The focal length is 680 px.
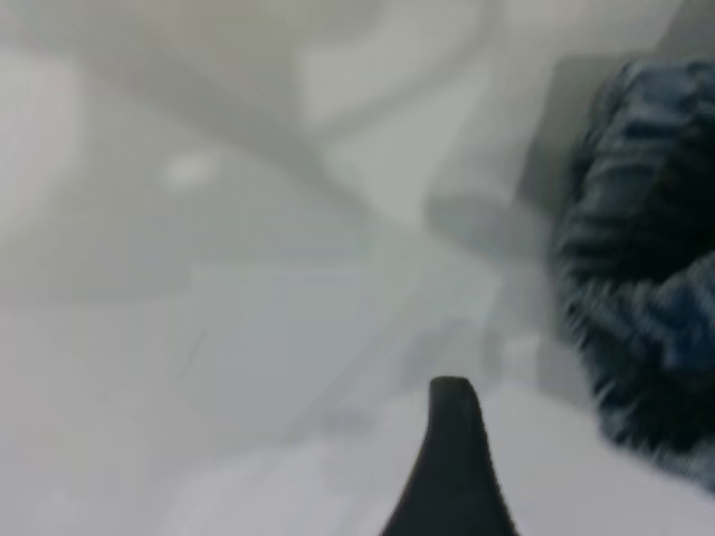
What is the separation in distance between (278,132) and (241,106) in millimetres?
12

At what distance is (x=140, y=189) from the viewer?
178 mm

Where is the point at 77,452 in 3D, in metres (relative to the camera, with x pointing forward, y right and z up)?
(0.191, -0.079, -0.049)

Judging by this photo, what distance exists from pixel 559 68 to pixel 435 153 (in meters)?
0.046

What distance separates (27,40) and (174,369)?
9.2cm

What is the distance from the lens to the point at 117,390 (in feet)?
0.625

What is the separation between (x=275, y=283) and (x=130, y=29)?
0.076 metres

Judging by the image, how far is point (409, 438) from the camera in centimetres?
22.6

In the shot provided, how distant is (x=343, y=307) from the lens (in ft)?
0.673

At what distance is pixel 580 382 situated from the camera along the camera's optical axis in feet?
0.796

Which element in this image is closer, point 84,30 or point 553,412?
point 84,30

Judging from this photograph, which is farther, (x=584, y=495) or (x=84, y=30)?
(x=584, y=495)

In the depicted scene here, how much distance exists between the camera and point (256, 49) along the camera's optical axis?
0.584 feet

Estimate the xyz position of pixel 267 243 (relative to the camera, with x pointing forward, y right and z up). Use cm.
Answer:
(19.4, -2.8, 0.9)

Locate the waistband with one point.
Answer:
(642, 279)

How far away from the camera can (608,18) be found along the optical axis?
20.7cm

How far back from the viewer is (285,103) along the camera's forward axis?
0.184 m
